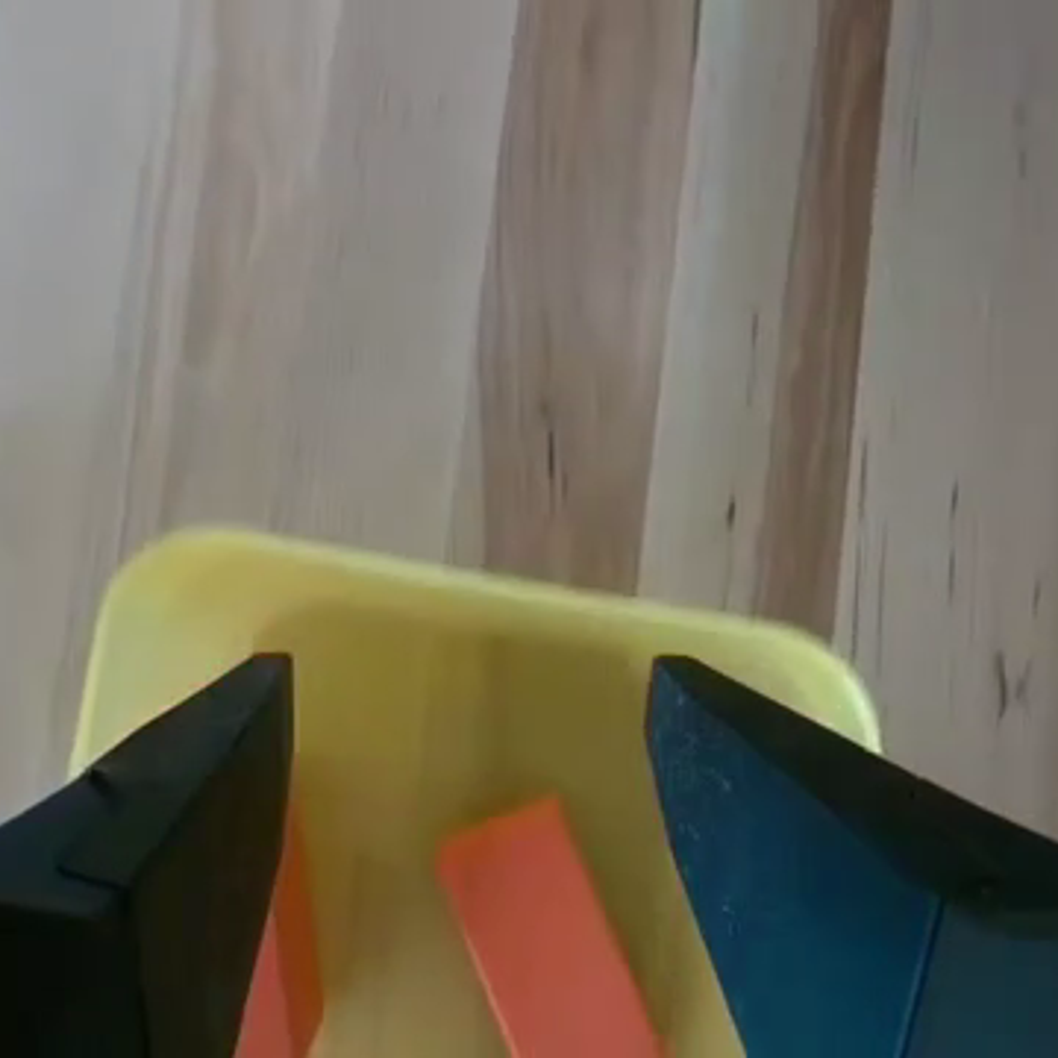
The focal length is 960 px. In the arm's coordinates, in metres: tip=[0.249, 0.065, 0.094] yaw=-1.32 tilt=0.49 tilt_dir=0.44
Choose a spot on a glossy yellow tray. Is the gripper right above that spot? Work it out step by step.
Glossy yellow tray: pixel (468, 671)
Spot straight below the gripper: (495, 682)
Gap right in the picture ≈ -0.007 m
Gap up in the picture ≈ 0.003 m
Picture right, in the arm's axes = (cos(yaw), sin(yaw)) = (cos(-1.32), sin(-1.32)) = (0.248, -0.969)
Picture up, in the arm's axes = (-sin(yaw), cos(yaw)) = (0.969, 0.248)
Move = gap right × picture right + gap up × picture up = -0.007 × (0.248, -0.969) + 0.003 × (0.969, 0.248) = (0.001, 0.008) m
New position = tip + move = (0.249, 0.065) + (0.001, 0.008) = (0.250, 0.073) m
Length of the move = √(0.001² + 0.008²) = 0.008 m
Lined up (within 0.02 m)? 0.008 < 0.02, so yes
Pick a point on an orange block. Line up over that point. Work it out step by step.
Orange block: pixel (553, 971)
Spot straight below the gripper: (495, 682)
Gap right in the picture ≈ 0.010 m
Gap up in the picture ≈ -0.056 m
Picture right, in the arm's axes = (cos(yaw), sin(yaw)) = (cos(-1.32), sin(-1.32)) = (0.248, -0.969)
Picture up, in the arm's axes = (-sin(yaw), cos(yaw)) = (0.969, 0.248)
Move = gap right × picture right + gap up × picture up = 0.010 × (0.248, -0.969) + (-0.056) × (0.969, 0.248) = (-0.052, -0.024) m
New position = tip + move = (0.249, 0.065) + (-0.052, -0.024) = (0.197, 0.041) m
Length of the move = √((-0.052)² + (-0.024)²) = 0.057 m
Lined up before the move (within 0.02 m)? 0.057 ≥ 0.02, so no
